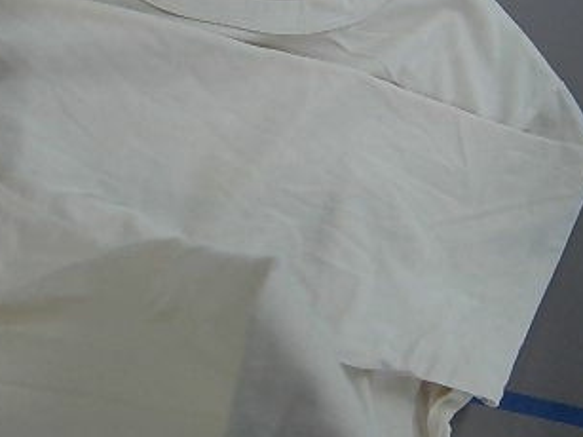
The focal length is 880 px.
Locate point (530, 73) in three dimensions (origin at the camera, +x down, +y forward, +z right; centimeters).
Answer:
(-8.1, 48.5, 13.4)

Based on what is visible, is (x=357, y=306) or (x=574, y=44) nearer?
(x=357, y=306)

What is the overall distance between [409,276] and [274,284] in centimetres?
24.9

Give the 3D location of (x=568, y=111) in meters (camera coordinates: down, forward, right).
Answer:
(-0.061, 0.495, 0.158)

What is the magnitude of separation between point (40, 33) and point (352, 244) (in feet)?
0.57

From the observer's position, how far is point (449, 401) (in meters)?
0.44

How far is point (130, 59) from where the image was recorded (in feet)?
1.29

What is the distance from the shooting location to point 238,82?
0.41 meters

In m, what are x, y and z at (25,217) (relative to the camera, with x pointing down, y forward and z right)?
(-0.001, 0.373, -0.110)

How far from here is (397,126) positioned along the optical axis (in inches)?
17.64

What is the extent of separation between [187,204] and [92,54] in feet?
0.26

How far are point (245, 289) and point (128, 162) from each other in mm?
186

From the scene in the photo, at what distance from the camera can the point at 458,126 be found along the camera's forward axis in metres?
0.46

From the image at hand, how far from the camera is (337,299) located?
1.387ft

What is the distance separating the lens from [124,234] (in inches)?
15.22

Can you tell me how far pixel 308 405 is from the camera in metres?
0.18

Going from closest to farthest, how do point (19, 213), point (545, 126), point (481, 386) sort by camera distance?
point (19, 213), point (481, 386), point (545, 126)

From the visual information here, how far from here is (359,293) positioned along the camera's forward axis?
1.407 ft

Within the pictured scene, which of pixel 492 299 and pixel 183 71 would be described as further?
pixel 492 299

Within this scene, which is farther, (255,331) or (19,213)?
(19,213)

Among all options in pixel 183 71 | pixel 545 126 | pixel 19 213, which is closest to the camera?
pixel 19 213

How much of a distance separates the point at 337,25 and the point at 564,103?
0.485 ft

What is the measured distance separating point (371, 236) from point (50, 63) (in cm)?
17.1
